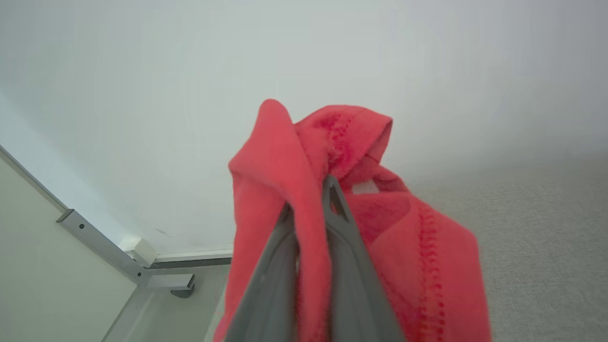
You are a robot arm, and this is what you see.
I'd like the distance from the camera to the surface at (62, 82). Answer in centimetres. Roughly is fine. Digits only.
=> 55
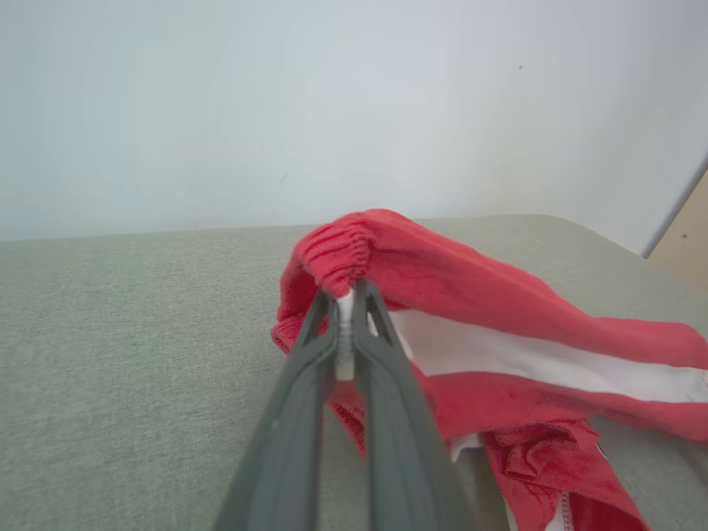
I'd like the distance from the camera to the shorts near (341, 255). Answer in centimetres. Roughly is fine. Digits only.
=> 11
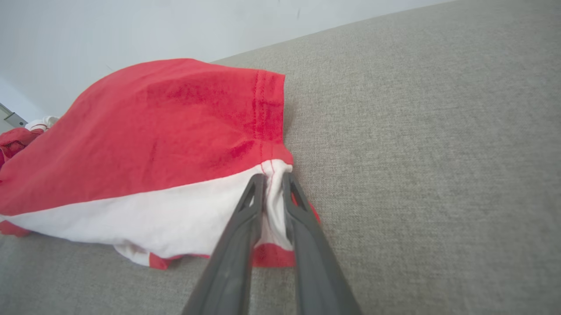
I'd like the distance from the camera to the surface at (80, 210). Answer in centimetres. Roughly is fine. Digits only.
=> 13
